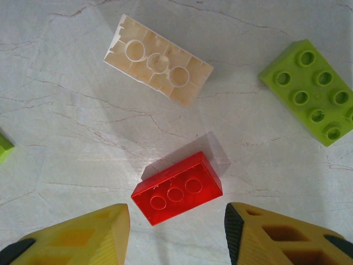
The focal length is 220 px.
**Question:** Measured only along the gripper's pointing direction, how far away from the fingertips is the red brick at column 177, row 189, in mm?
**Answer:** ~61 millimeters

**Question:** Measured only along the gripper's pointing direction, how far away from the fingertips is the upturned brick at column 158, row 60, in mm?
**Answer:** ~77 millimeters

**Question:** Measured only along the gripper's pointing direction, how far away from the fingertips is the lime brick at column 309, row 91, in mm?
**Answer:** ~63 millimeters

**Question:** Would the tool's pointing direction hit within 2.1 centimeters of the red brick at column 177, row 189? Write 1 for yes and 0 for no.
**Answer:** 0

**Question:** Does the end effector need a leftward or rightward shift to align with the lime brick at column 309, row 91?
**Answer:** right

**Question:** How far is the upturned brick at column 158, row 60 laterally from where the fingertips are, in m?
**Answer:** left: 0.012 meters

